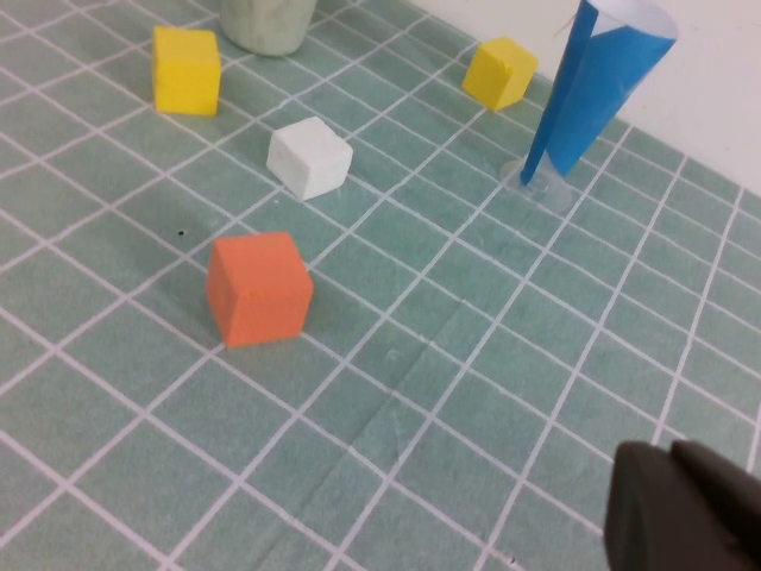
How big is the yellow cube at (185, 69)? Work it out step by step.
Real size: about 5.0 cm
Endpoints: (183, 114), (188, 29)
Apparent size = sqrt((188 - 183)^2 + (114 - 29)^2) = 85 px
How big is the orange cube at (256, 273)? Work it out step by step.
Real size: about 5.1 cm
Endpoints: (250, 236), (269, 340)
Apparent size = sqrt((269 - 250)^2 + (340 - 236)^2) = 106 px
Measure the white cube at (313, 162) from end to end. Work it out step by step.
Real size: about 4.8 cm
Endpoints: (280, 129), (338, 187)
Apparent size = sqrt((338 - 280)^2 + (187 - 129)^2) = 82 px
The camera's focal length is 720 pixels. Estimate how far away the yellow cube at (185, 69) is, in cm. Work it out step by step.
Depth = focal length * real size / apparent size = 720 * 5.0 / 85 = 42.4 cm
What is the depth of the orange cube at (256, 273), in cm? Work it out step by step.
Depth = focal length * real size / apparent size = 720 * 5.1 / 106 = 34.6 cm
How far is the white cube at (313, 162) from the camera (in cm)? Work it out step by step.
Depth = focal length * real size / apparent size = 720 * 4.8 / 82 = 42.1 cm
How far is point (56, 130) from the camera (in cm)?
39.6
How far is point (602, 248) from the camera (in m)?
0.465
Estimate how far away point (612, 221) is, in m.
0.487
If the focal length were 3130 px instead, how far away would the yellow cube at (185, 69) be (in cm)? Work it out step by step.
Depth = focal length * real size / apparent size = 3130 * 5.0 / 85 = 184.1 cm
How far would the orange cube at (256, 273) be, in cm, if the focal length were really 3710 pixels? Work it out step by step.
Depth = focal length * real size / apparent size = 3710 * 5.1 / 106 = 178.5 cm
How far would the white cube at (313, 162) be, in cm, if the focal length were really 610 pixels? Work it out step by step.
Depth = focal length * real size / apparent size = 610 * 4.8 / 82 = 35.7 cm
